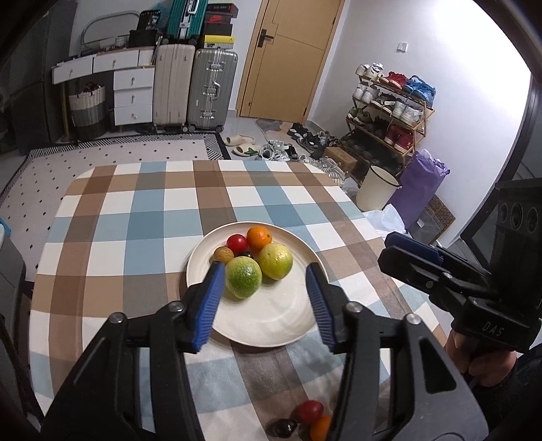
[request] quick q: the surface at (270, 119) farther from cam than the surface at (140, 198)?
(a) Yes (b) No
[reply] a
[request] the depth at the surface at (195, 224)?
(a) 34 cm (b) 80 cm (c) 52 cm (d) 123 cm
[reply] a
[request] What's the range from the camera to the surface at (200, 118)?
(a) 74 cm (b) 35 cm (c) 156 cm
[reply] c
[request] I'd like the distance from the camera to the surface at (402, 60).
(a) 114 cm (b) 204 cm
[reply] a
